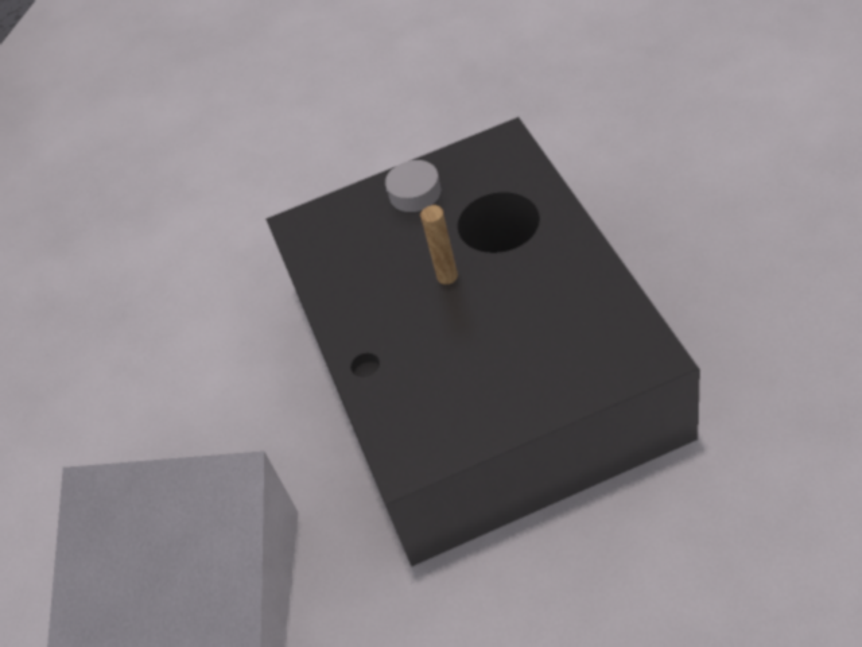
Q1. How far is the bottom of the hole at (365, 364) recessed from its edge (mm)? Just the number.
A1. 4

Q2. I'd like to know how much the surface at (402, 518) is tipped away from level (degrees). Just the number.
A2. 90

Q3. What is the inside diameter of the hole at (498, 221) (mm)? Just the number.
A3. 25

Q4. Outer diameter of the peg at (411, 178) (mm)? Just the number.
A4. 16

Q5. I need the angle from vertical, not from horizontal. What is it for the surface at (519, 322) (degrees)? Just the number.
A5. 90

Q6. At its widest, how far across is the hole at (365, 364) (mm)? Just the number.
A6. 8

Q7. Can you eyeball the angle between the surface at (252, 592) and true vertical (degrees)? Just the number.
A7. 73

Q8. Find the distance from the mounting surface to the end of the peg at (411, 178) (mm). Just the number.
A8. 6

